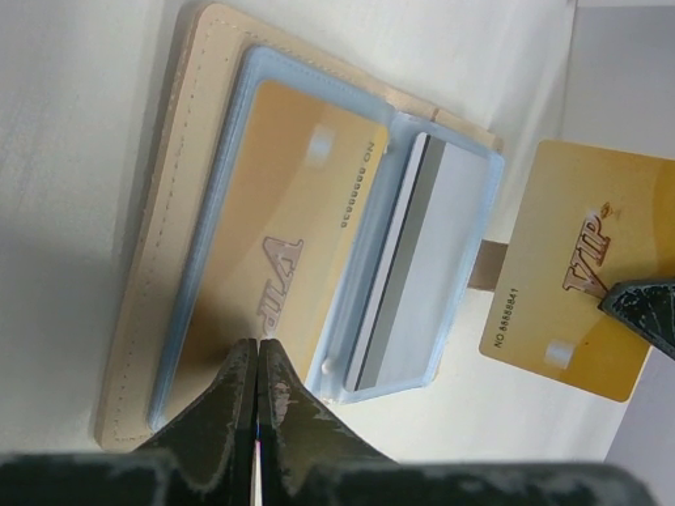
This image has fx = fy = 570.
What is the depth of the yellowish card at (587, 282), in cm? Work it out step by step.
Actual size ≈ 8.3 cm
Edges: (556, 378), (630, 154)
Size in the image = sqrt((630 - 556)^2 + (378 - 154)^2) = 236 px
Distance from the camera = focal length * actual size / size in the image = 570 * 8.3 / 236 = 20.0 cm
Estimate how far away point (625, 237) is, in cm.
19.2
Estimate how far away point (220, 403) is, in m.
0.10
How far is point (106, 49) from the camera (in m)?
0.11
